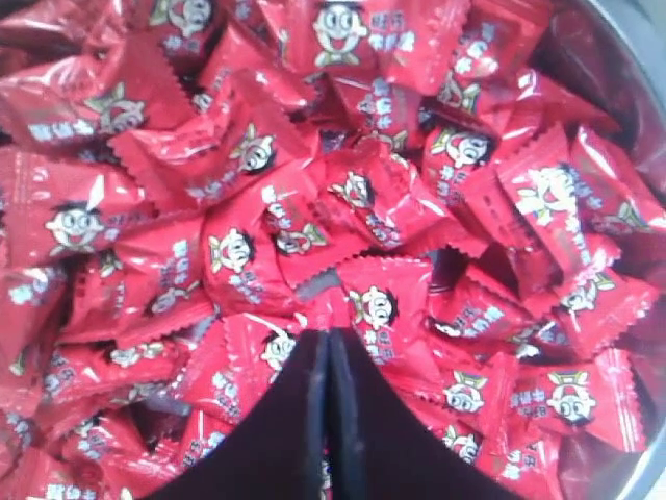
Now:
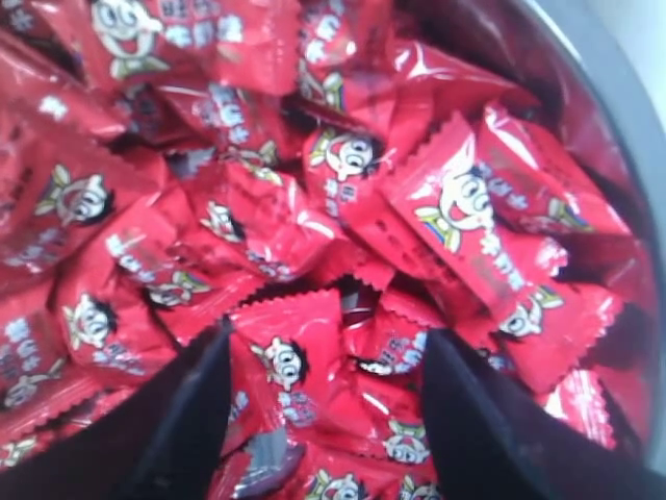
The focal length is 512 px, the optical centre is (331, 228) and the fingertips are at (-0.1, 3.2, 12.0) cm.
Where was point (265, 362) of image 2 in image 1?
[359, 306]
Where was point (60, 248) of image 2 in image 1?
[229, 188]
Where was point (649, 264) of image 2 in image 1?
out of view
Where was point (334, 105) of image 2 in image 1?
[467, 108]
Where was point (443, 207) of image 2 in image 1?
[540, 191]
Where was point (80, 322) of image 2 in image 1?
[226, 250]
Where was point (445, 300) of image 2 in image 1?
[525, 271]
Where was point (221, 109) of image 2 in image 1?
[377, 100]
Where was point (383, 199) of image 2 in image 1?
[495, 177]
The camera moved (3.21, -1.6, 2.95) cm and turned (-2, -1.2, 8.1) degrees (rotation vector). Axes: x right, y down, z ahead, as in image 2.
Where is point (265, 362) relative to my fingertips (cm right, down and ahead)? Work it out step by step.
Same point in image 1: (359, 306)
Lens distortion: small
With the camera's turn undone = (359, 306) rotated by (2, 1.2, -8.1) degrees = (379, 283)
Shift in x = 379 - 265 = 114 px
Pixels from centre = 379 - 331 = 48 px
Depth = (focal length × move right - pixels from centre × move ahead) / shift = (512 × 3.21 - 48 × 2.95) / 114 = (1643.52 - 141.6) / 114 = 1501.92 / 114 = 13.2 cm
Right of the camera = (x - centre x) × depth / focal length = (265 - 331) × 13.2 / 512 = -1.7 cm
Down from the camera = (y - centre y) × depth / focal length = (362 - 228) × 13.2 / 512 = 3.5 cm
Offset = (right, down, depth) - fingertips = (-1.7, 3.5, 13.2) - (-0.1, 3.2, 12.0) = (-1.6, 0.3, 1.2) cm
If I closed now, would that point be between the fingertips? maybe
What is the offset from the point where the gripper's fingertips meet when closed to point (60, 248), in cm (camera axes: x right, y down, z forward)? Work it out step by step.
Same point in image 1: (229, 188)
Lens distortion: small
With the camera's turn undone = (229, 188) rotated by (2, 1.2, -8.1) degrees = (234, 184)
Shift in x = 234 - 60 = 174 px
Pixels from centre = 234 - 331 = -97 px
Depth = (focal length × move right - pixels from centre × move ahead) / shift = (512 × 3.21 - (-97) × 2.95) / 174 = (1643.52 - (-286.15)) / 174 = 1929.67 / 174 = 11.1 cm
Right of the camera = (x - centre x) × depth / focal length = (60 - 331) × 11.1 / 512 = -5.9 cm
Down from the camera = (y - centre y) × depth / focal length = (248 - 228) × 11.1 / 512 = 0.4 cm
Offset = (right, down, depth) - fingertips = (-5.9, 0.4, 11.1) - (-0.1, 3.2, 12.0) = (-5.8, -2.8, -0.9) cm
If I closed now, would that point be between the fingertips? no
